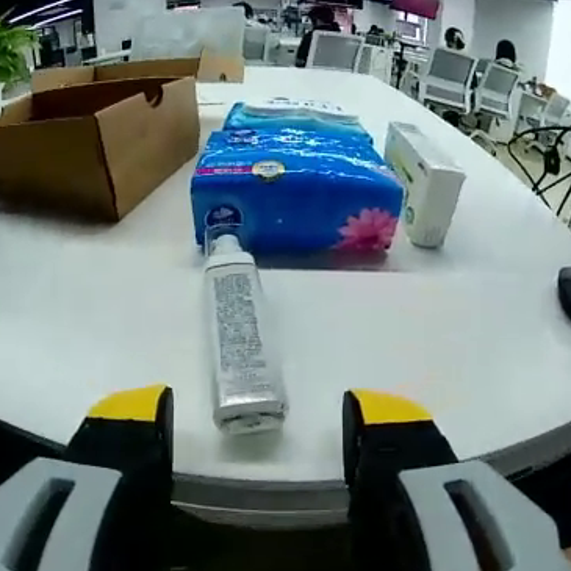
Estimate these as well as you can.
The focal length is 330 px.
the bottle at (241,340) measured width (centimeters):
2.6
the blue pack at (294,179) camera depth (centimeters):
19.3
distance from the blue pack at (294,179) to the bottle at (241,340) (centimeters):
10.6
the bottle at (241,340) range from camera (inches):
5.0
